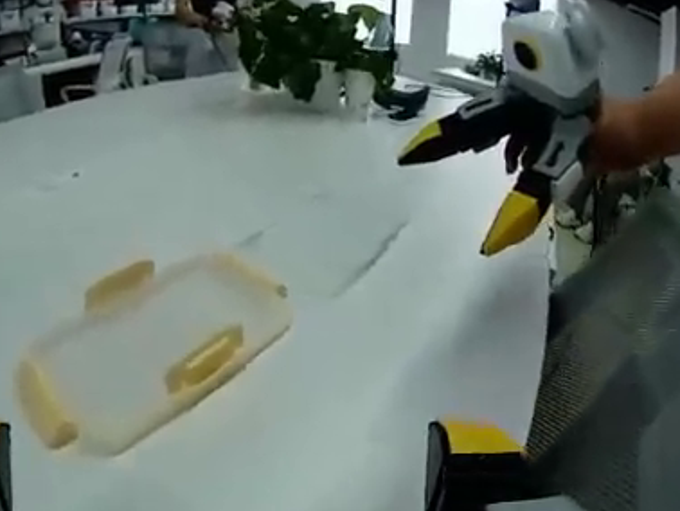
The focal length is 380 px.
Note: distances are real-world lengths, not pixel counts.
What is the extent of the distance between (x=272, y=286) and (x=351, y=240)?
0.12 m

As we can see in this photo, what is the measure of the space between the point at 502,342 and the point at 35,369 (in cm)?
35.8

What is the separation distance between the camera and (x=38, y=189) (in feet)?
1.30

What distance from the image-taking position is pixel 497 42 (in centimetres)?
438.5

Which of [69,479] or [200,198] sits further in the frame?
[200,198]

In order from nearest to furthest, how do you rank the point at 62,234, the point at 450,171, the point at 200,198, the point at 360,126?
the point at 62,234 → the point at 200,198 → the point at 450,171 → the point at 360,126

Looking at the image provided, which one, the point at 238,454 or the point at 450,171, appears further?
the point at 450,171

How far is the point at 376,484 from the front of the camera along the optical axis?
7.32 inches

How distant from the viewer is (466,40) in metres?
4.57

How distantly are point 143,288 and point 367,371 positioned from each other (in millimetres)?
179

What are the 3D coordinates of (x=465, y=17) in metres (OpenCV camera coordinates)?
(1.994, -3.232, 4.424)

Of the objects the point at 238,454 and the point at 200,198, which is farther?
the point at 200,198

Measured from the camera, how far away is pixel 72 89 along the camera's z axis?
2348 millimetres

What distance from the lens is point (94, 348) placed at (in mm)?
218

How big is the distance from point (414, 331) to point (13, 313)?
0.33 meters

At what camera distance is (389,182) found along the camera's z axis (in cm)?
54.9

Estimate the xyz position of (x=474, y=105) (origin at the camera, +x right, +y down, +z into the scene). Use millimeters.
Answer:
(123, -126, 301)

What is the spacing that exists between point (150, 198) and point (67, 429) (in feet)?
1.01

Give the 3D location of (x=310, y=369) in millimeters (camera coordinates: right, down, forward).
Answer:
(-18, 76, 248)

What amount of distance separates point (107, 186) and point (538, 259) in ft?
1.83

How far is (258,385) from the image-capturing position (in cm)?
22.9

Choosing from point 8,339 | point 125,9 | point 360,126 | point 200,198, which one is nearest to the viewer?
point 8,339

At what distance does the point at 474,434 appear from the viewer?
0.340 ft
